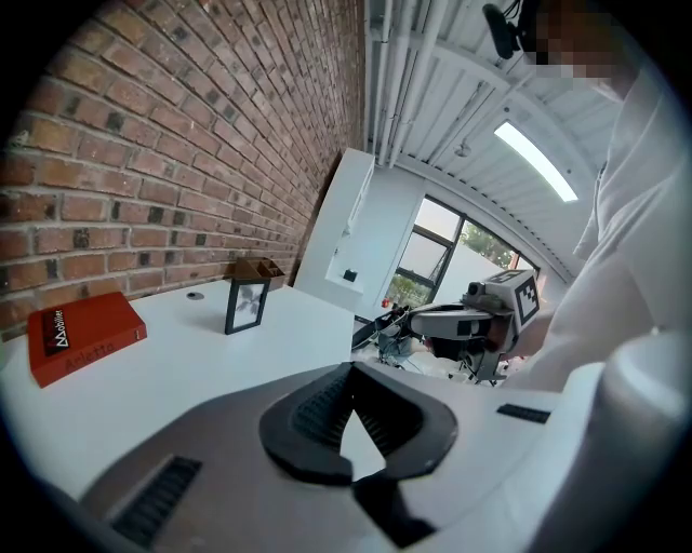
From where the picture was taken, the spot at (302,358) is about 40.0 cm away.
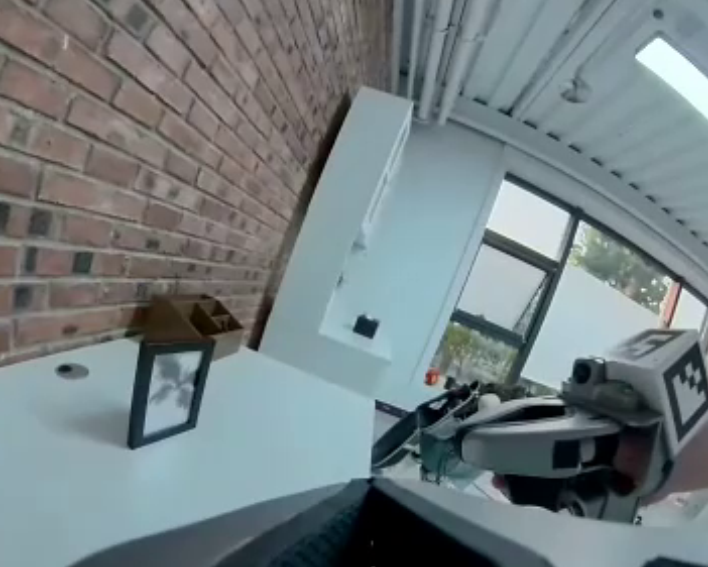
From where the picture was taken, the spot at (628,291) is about 269.1 cm away.
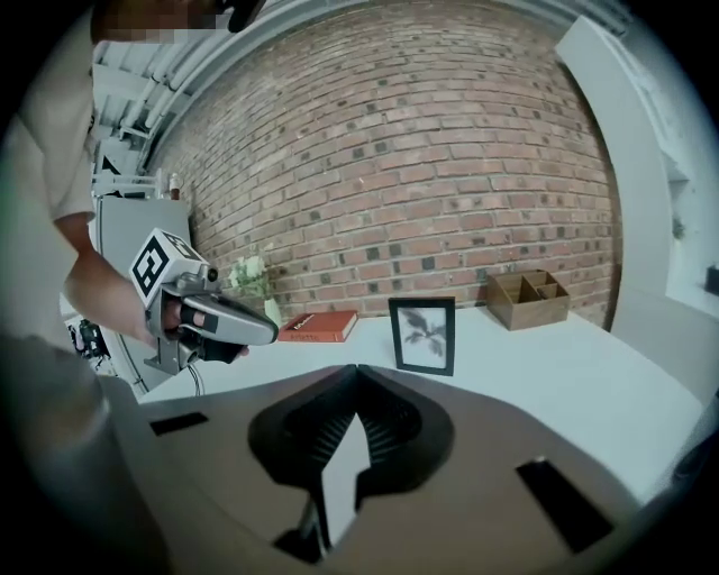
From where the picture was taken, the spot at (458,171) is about 44.4 cm away.
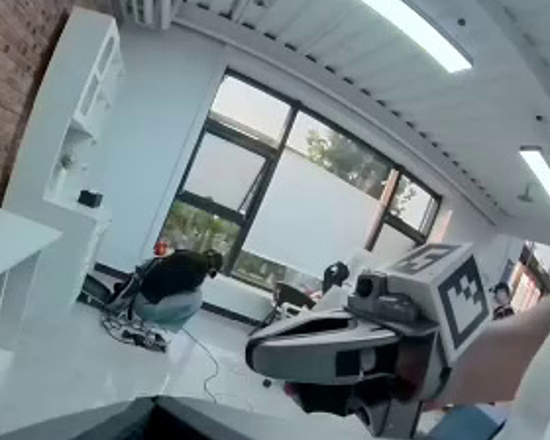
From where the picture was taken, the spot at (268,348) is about 20.5 cm away.
